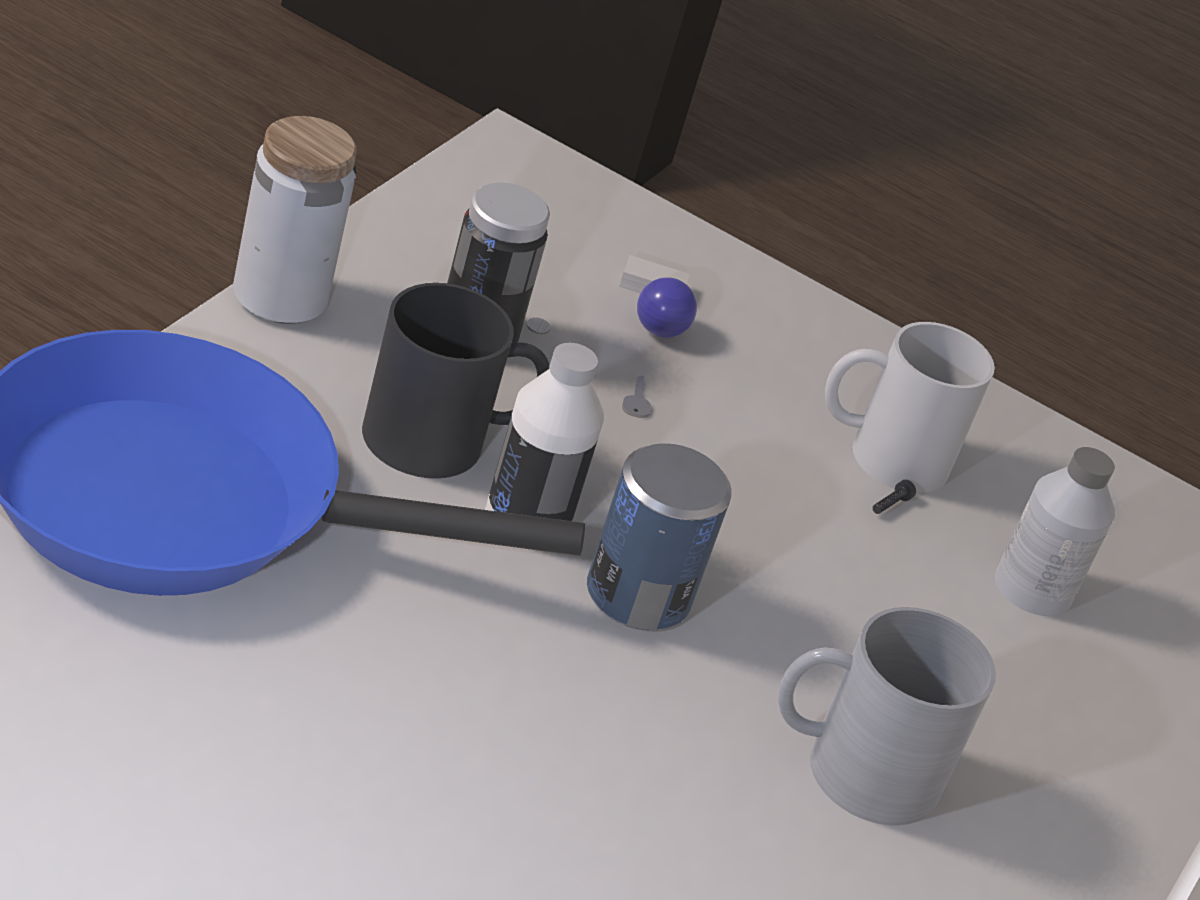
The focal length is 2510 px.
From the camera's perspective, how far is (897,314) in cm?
317.6

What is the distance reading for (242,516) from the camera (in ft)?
5.498

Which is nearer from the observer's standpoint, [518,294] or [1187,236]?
[518,294]

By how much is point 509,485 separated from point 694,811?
0.880ft

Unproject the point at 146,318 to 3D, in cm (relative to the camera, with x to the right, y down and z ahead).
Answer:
(-50.7, -14.7, 280.7)

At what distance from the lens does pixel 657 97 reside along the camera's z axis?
10.296 ft

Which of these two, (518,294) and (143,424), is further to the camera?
(518,294)

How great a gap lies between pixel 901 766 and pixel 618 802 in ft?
0.586

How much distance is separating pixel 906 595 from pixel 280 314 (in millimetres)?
498

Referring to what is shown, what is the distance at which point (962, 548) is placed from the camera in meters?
1.842

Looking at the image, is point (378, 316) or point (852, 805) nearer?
point (852, 805)

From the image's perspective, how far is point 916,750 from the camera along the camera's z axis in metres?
1.563

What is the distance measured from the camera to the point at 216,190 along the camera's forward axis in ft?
9.927

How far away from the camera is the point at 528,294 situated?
6.091 feet

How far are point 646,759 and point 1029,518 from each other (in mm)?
358

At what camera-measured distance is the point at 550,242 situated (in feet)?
6.611

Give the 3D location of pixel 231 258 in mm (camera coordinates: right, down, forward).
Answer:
(-430, -224, 2930)
